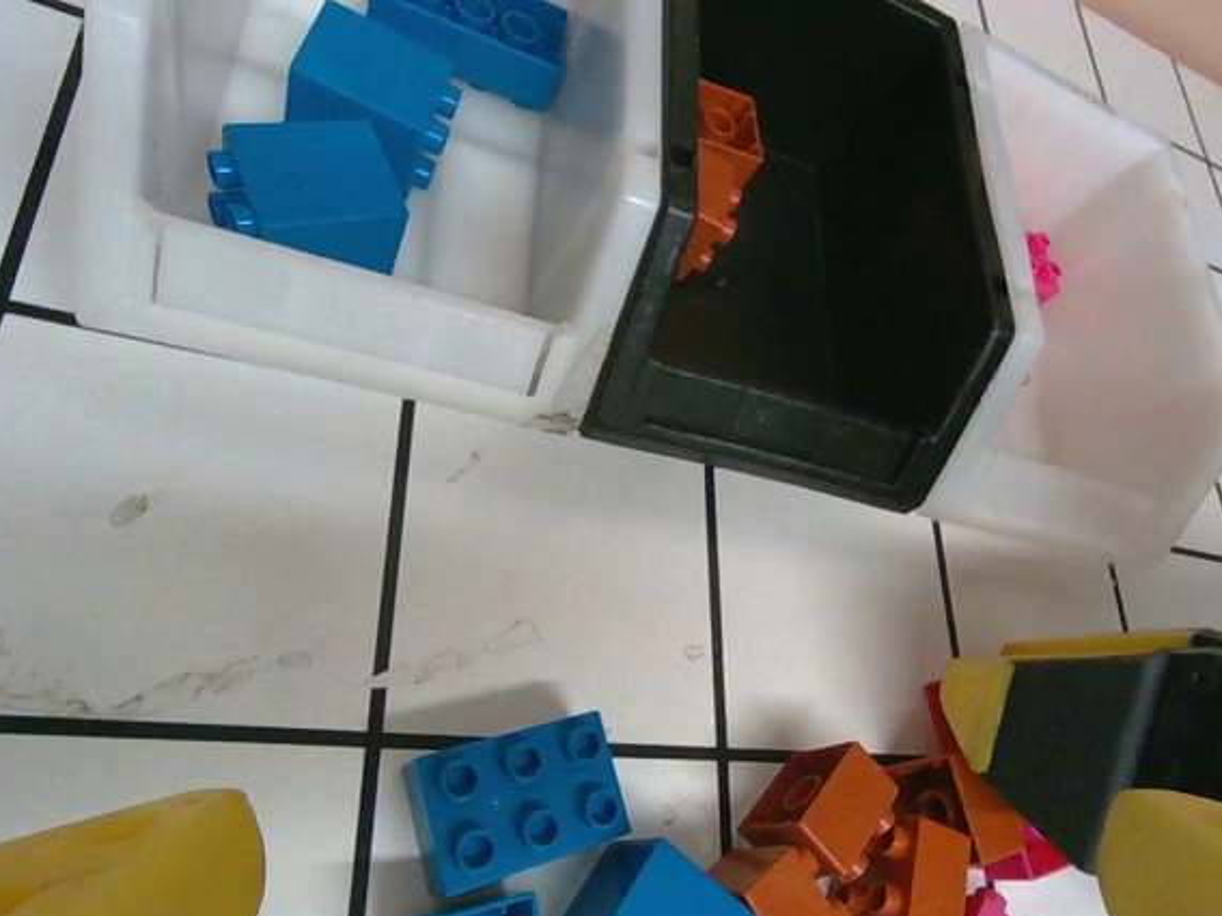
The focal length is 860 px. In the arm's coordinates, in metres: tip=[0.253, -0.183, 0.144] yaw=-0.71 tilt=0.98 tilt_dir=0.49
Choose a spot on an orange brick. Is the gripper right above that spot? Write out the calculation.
Orange brick: pixel (720, 162)
Spot straight below the gripper: (409, 869)
Gap right in the image ~ 0.069 m
Gap up in the image ~ 0.224 m
Image right, in the arm's axes = (cos(yaw), sin(yaw)) = (cos(-0.71), sin(-0.71)) = (0.758, -0.652)
Image up, in the arm's axes = (-sin(yaw), cos(yaw)) = (0.652, 0.758)
Move = gap right * image right + gap up * image up = 0.069 * (0.758, -0.652) + 0.224 * (0.652, 0.758) = (0.198, 0.125) m
Goal = tip + move = (0.253, -0.183) + (0.198, 0.125) = (0.451, -0.058) m
Length of the move = sqrt(0.198**2 + 0.125**2) = 0.234 m
Lined up (within 0.02 m)? 0.234 >= 0.02, so no
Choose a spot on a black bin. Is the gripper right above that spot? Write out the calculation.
Black bin: pixel (800, 412)
Spot straight below the gripper: (409, 869)
Gap right in the image ~ 0.091 m
Gap up in the image ~ 0.129 m
Image right, in the arm's axes = (cos(yaw), sin(yaw)) = (cos(-0.71), sin(-0.71)) = (0.758, -0.652)
Image up, in the arm's axes = (-sin(yaw), cos(yaw)) = (0.652, 0.758)
Move = gap right * image right + gap up * image up = 0.091 * (0.758, -0.652) + 0.129 * (0.652, 0.758) = (0.153, 0.038) m
Goal = tip + move = (0.253, -0.183) + (0.153, 0.038) = (0.406, -0.145) m
Length of the move = sqrt(0.153**2 + 0.038**2) = 0.158 m
Lined up (within 0.02 m)? 0.158 >= 0.02, so no
